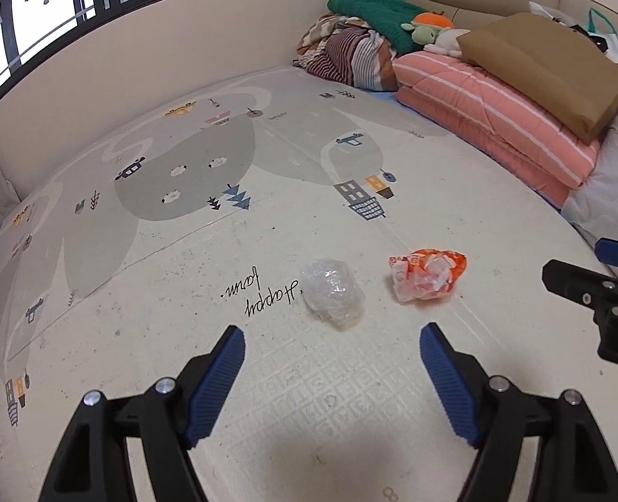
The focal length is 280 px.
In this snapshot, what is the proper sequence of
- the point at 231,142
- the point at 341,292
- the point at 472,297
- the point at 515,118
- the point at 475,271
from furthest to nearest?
1. the point at 231,142
2. the point at 515,118
3. the point at 475,271
4. the point at 472,297
5. the point at 341,292

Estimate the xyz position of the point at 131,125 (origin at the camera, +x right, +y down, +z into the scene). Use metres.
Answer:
(-0.710, -0.492, 0.867)

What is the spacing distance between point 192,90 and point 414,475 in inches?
53.84

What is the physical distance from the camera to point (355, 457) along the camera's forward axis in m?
0.241

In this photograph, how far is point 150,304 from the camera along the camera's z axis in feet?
1.195

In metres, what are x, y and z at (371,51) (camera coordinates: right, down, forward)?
(0.188, -0.649, 0.723)

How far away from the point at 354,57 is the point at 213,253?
0.779 m

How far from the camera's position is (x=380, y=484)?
217 mm

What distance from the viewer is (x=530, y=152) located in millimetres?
444

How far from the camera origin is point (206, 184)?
1.753 feet

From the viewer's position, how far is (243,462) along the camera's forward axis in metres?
0.242

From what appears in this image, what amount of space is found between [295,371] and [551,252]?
1.619 feet

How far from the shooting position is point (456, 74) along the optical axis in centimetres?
53.2

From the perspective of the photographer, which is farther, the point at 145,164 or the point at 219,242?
the point at 145,164

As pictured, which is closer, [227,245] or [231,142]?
[227,245]

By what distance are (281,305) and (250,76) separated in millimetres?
1087

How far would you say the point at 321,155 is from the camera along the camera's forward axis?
554 millimetres

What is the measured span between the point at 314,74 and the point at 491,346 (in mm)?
1084

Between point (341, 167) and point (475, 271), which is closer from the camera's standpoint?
point (475, 271)

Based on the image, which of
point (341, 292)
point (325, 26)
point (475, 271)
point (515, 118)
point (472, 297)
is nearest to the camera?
point (341, 292)

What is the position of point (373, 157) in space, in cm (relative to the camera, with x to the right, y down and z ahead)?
(13.0, -19.3, 54.5)

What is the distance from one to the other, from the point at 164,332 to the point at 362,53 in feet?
3.030

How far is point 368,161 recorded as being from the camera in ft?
1.755
